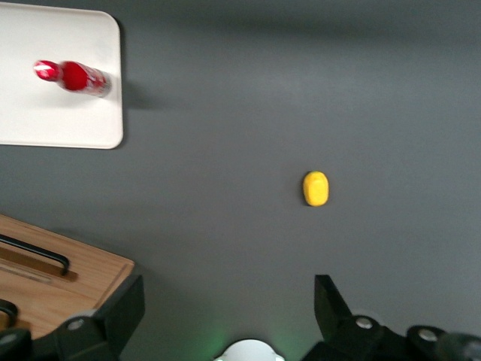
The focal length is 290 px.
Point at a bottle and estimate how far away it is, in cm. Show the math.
Position in the image: (77, 78)
Edges: (67, 89), (76, 62)
Span in pixels = sqrt((76 - 67)^2 + (89 - 62)^2) = 28 px
Physical span: about 4.6 cm
Depth = focal length * physical span / span in pixels = 290 * 4.6 / 28 = 47.6 cm
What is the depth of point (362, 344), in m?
0.083
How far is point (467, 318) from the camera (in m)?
0.793
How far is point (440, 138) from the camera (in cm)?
67.2
